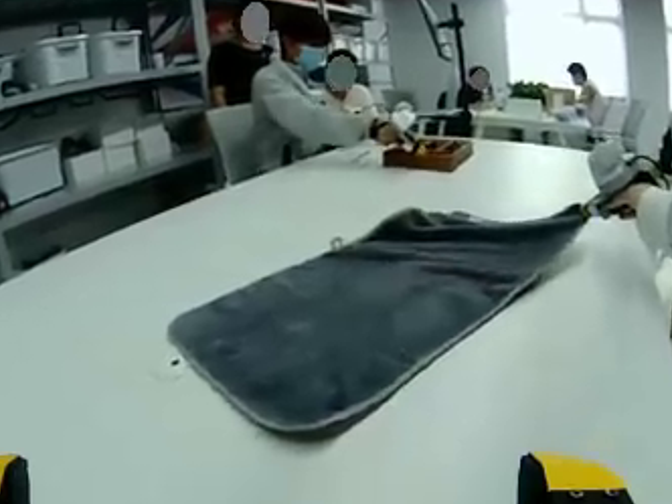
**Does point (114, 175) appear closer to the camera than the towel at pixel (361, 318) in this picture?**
No.

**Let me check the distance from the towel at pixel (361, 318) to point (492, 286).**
22cm.

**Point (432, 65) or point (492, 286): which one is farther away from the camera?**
Point (432, 65).

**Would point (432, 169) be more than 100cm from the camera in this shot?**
Yes.

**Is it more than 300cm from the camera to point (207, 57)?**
No.

